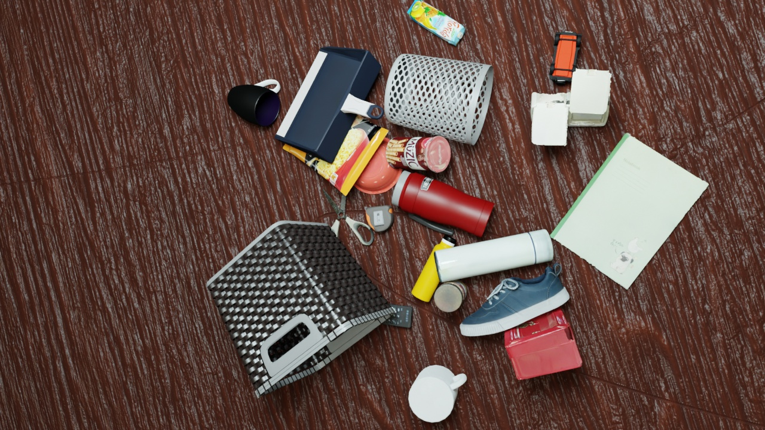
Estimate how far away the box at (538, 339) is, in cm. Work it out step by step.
Edges: (509, 357), (573, 335)
True span across the view ≈ 13.1 cm
Span in pixels = √((573 - 509)² + (357 - 335)²) = 68 px
Focal length ≈ 550 px
Depth = focal length · true span / span in pixels = 550 · 13.1 / 68 = 106.0 cm
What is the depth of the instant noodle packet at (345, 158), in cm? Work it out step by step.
Edges: (283, 144), (348, 193)
True span across the view ≈ 17.6 cm
Span in pixels = √((348 - 283)² + (193 - 144)²) = 81 px
Depth = focal length · true span / span in pixels = 550 · 17.6 / 81 = 119.5 cm
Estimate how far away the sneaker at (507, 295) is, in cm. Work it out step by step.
Edges: (460, 329), (565, 287)
True span across the view ≈ 22.8 cm
Span in pixels = √((565 - 460)² + (329 - 287)²) = 113 px
Depth = focal length · true span / span in pixels = 550 · 22.8 / 113 = 111.0 cm
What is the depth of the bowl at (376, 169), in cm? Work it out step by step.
Edges: (389, 138), (356, 188)
True span across the view ≈ 12.9 cm
Span in pixels = √((389 - 356)² + (188 - 138)²) = 60 px
Depth = focal length · true span / span in pixels = 550 · 12.9 / 60 = 118.2 cm
